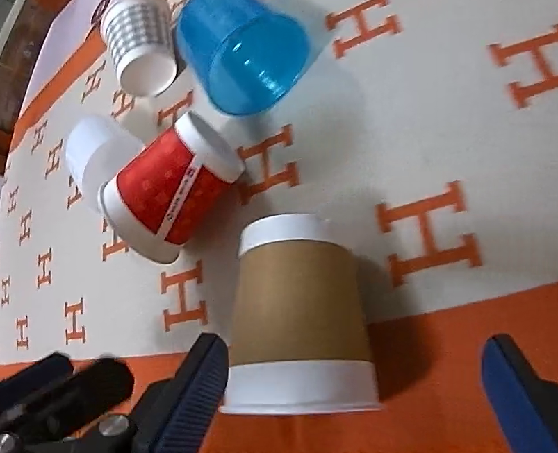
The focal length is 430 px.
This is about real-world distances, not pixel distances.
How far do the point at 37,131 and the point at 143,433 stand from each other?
2.170 ft

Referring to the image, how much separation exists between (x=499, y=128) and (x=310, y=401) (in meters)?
0.151

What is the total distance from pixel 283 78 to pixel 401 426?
0.215 metres

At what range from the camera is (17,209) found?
577mm

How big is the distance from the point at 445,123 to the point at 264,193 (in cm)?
11.6

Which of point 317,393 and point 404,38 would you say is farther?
point 404,38

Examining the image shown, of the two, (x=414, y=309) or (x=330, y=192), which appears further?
(x=330, y=192)

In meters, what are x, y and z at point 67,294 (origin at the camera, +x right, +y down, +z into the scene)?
(-0.223, 0.069, 0.402)

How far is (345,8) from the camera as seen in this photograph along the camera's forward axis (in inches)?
10.25

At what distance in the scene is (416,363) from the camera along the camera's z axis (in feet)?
0.597

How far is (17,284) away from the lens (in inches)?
20.16

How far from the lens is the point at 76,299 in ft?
1.268

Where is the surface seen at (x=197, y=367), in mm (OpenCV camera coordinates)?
(-22, 36, 104)

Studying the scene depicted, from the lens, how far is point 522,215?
167 mm

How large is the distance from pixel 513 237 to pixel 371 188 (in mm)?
79

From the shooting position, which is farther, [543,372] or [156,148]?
[156,148]

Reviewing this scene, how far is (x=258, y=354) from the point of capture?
158 mm

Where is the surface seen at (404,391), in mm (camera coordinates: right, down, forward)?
(56, 78, 182)

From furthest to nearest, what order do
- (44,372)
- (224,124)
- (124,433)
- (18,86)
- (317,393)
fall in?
(18,86) > (224,124) > (44,372) > (317,393) > (124,433)

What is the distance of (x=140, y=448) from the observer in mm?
75

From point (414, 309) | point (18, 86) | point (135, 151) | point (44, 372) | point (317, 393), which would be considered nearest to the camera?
point (317, 393)

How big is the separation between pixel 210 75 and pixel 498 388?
0.216 metres

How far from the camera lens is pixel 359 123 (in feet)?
0.758
